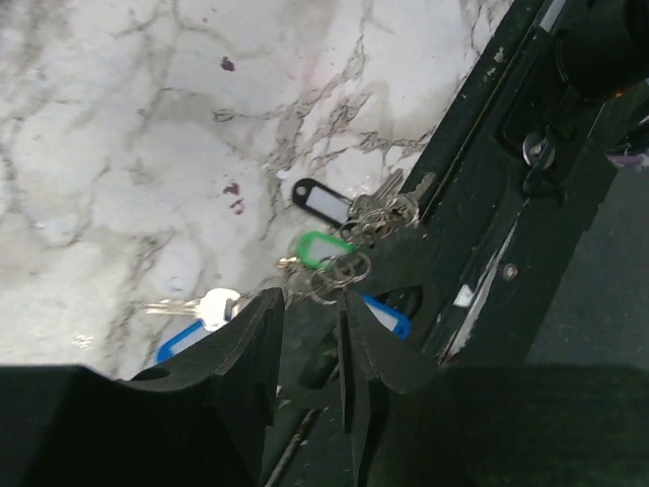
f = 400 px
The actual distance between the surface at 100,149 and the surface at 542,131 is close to 0.311 m.
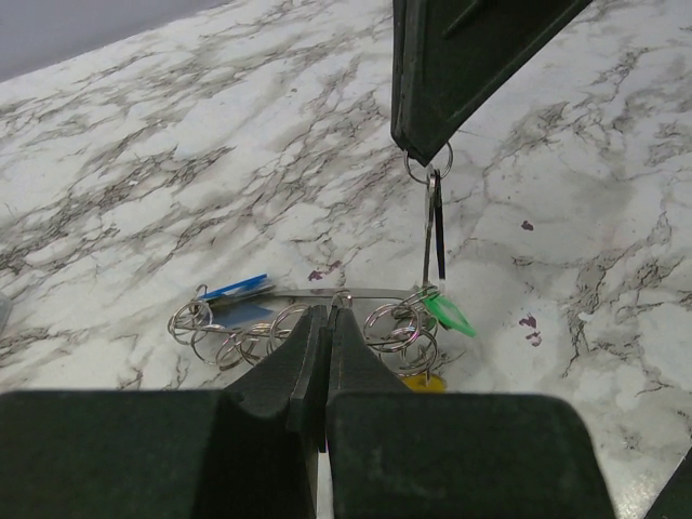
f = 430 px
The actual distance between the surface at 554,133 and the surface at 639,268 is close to 0.147 m.
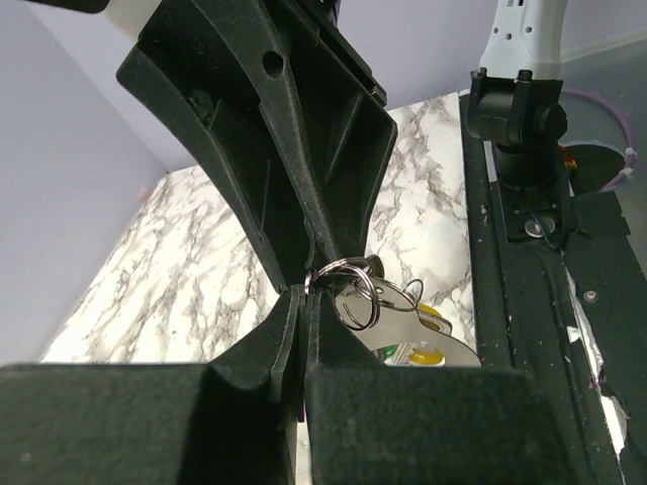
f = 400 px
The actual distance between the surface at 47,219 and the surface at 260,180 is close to 0.740 m.
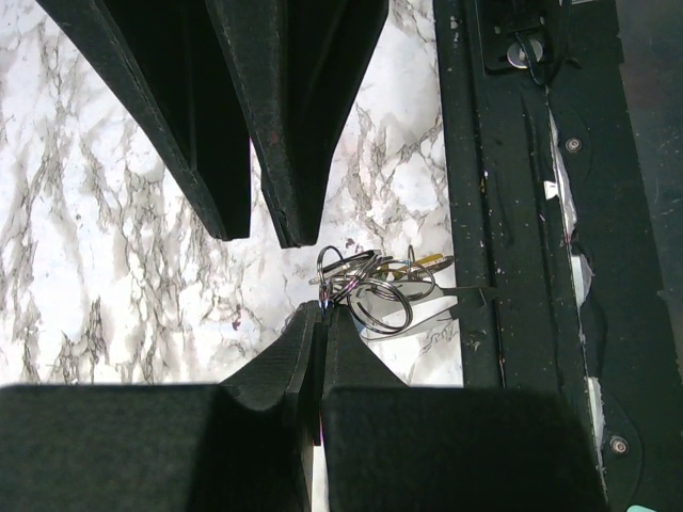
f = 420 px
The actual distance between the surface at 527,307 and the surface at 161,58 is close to 0.324 m.
